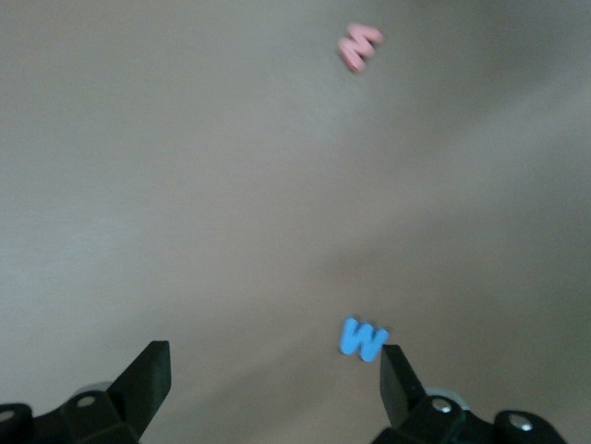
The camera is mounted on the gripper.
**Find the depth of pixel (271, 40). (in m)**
0.289

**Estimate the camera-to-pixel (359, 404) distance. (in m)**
0.316

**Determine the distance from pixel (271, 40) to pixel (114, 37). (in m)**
0.125

